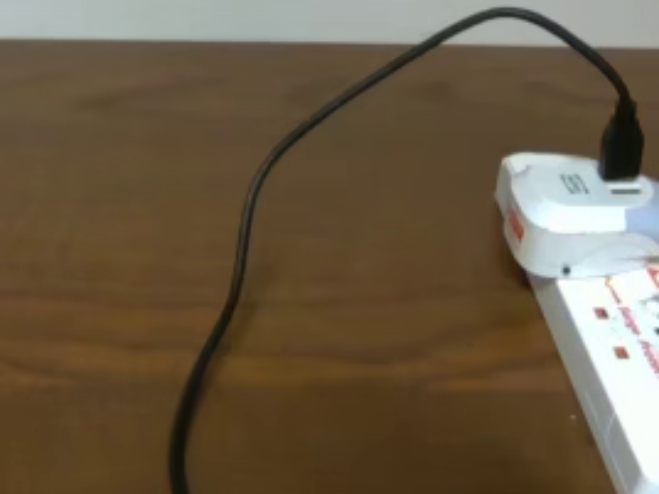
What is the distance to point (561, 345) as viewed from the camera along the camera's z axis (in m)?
0.339

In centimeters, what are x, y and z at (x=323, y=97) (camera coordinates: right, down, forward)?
(-0.4, -10.1, 52.9)

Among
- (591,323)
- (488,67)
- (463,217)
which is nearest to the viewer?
(591,323)

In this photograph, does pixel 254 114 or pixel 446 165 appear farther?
pixel 254 114

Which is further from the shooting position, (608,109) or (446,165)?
(608,109)

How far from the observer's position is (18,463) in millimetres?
290

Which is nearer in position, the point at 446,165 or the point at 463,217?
the point at 463,217

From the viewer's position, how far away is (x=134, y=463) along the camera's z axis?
0.292 metres

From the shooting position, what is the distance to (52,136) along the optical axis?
476 mm

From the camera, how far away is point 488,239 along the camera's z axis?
406mm

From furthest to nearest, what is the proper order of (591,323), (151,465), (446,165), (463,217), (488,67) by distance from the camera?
1. (488,67)
2. (446,165)
3. (463,217)
4. (591,323)
5. (151,465)

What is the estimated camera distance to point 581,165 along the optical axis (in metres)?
0.351

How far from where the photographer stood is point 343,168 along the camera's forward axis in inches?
17.97

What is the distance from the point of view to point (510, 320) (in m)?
0.358

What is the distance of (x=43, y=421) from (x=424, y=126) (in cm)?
29.1

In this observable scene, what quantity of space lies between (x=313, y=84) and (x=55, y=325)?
0.267 metres

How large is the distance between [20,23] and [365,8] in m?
0.262

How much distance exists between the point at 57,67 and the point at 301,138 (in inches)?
7.90

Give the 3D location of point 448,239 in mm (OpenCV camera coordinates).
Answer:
(60, -5, 405)

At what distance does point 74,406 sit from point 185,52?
1.107ft

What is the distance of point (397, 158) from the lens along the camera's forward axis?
46.5 centimetres

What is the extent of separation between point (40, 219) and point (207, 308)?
0.114m

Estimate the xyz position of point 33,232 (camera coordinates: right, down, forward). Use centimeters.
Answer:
(-14.9, -0.8, 39.8)
